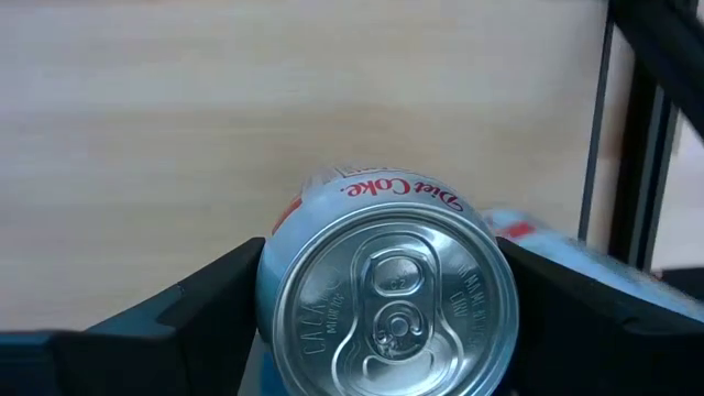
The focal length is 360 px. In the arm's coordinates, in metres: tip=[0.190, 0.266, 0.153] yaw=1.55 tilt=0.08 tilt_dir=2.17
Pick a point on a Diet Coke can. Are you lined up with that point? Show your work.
Diet Coke can: at (387, 292)
Going straight down, the gripper lands at: (382, 258)
Offset right in the image ~ -0.004 m
Offset up in the image ~ 0.007 m, after correcting for the viewing angle (in raw pixels, the point is below the landing spot)
Image right, in the arm's axes = (cos(yaw), sin(yaw)) = (cos(1.55), sin(1.55)) = (0.021, 1.000)
Image up, in the arm's axes = (-sin(yaw), cos(yaw)) = (-1.000, 0.021)
Move = offset right * image right + offset up * image up = -0.004 * (0.021, 1.000) + 0.007 * (-1.000, 0.021) = (-0.007, -0.004) m
New position = tip + move = (0.190, 0.266) + (-0.007, -0.004) = (0.183, 0.262) m
Length of the move = sqrt((-0.007)**2 + (-0.004)**2) = 0.008 m
Lined up (within 0.02 m)? 0.008 < 0.02, so yes
